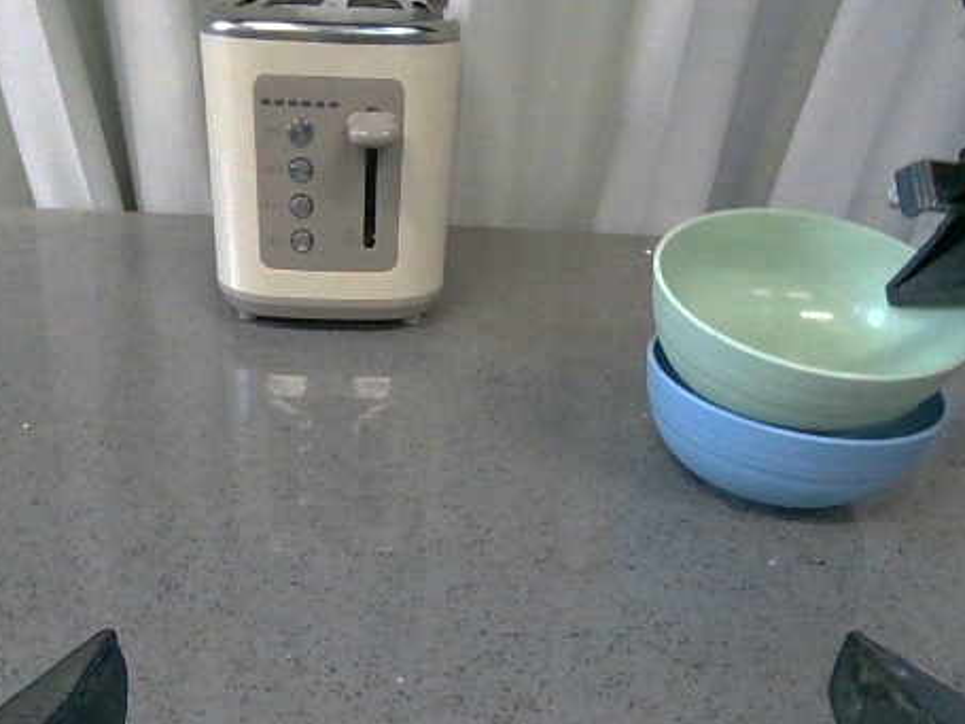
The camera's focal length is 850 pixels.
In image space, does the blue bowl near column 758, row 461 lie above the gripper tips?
Yes.
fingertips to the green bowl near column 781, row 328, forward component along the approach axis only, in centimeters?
Estimated 35.4 centimeters.
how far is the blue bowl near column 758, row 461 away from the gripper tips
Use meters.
0.316 meters.
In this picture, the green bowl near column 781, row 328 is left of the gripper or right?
From what I can see, right.
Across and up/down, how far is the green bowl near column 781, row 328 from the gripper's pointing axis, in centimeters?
You'd move 20.0 centimeters to the right and 8.4 centimeters down.
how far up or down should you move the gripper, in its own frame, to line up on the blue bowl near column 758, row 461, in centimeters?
For the arm to point straight at the blue bowl near column 758, row 461, its up/down shift in the gripper's frame is 11.0 centimeters down.
